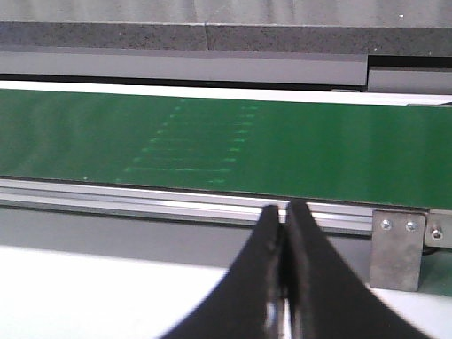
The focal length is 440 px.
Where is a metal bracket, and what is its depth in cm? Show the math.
Position in the image: (399, 232)
Edge pixels: (372, 248), (421, 252)
Apparent span = sqrt((421 - 372)^2 + (252 - 248)^2) = 49 px
Real span: about 3.3 cm
Depth = focal length * real span / apparent span = 440 * 3.3 / 49 = 29.6 cm
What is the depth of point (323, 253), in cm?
8.6
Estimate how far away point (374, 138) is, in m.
0.368
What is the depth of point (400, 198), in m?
0.298
